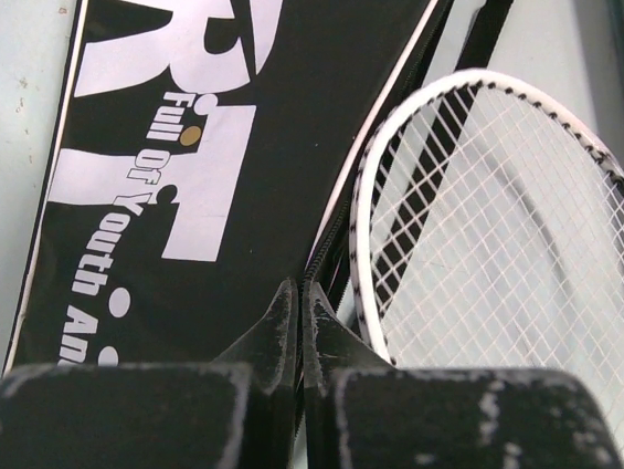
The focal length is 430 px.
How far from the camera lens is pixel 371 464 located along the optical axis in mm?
29

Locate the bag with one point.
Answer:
[171,139]

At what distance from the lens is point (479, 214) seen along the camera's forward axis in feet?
0.93

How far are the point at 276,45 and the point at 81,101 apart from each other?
10.8 cm

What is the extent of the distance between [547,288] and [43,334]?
307 mm

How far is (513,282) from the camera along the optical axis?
0.954ft

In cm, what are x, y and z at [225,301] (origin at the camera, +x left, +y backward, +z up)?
(3.7, -18.3, -2.9)

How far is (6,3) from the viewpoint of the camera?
0.764 ft

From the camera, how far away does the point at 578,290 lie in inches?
11.90

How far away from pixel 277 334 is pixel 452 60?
24.8 centimetres

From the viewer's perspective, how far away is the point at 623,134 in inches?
12.19

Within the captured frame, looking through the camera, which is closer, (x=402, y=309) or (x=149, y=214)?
(x=149, y=214)

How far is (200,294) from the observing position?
186 mm

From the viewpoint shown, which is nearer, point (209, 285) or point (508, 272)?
point (209, 285)

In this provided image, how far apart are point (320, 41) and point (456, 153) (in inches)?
4.68

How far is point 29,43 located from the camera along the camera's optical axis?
0.23 metres

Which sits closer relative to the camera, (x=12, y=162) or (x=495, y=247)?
(x=12, y=162)

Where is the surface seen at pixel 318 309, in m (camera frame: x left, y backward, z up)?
(-0.002, -0.113, -0.020)
